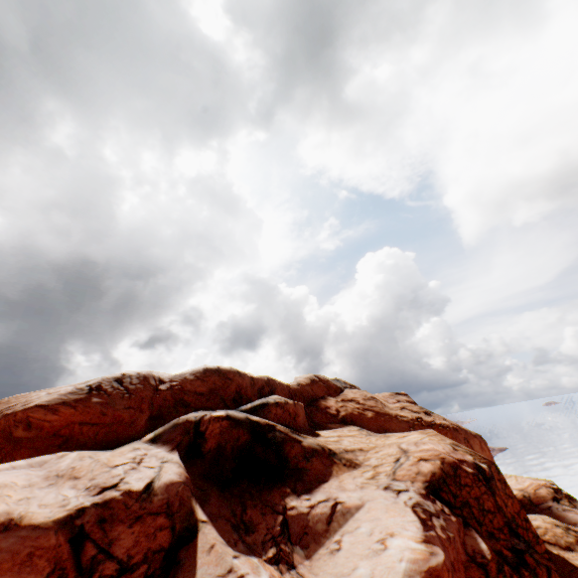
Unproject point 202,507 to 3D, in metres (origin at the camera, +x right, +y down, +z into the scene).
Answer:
(-4.01, 10.20, 14.74)

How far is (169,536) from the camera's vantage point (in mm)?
12893

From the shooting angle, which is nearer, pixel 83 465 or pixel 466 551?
pixel 466 551

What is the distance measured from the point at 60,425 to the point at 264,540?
14913 mm

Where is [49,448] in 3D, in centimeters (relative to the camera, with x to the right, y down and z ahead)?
(-1493, 1012, 1966)

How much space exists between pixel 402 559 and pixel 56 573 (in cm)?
1202

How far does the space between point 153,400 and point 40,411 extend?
672 cm

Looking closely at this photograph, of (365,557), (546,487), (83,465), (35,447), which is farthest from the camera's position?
(546,487)

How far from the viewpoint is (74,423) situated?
20294mm

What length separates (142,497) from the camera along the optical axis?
1366 cm

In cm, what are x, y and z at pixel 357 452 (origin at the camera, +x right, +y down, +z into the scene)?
(439, 1084, 2104)

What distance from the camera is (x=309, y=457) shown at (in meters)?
19.6

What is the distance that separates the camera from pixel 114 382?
78.2 ft

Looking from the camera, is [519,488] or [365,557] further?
[519,488]

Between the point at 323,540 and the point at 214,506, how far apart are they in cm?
516

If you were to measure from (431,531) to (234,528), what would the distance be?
8147mm

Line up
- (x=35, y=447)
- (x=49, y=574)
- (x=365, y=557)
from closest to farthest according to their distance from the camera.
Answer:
1. (x=49, y=574)
2. (x=365, y=557)
3. (x=35, y=447)

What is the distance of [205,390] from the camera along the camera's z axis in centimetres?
2514

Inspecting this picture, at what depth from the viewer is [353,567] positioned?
40.7 ft

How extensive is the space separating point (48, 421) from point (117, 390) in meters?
4.33

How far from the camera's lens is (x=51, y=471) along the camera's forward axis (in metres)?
14.9

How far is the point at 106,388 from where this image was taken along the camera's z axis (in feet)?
75.3

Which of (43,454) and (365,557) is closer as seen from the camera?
(365,557)
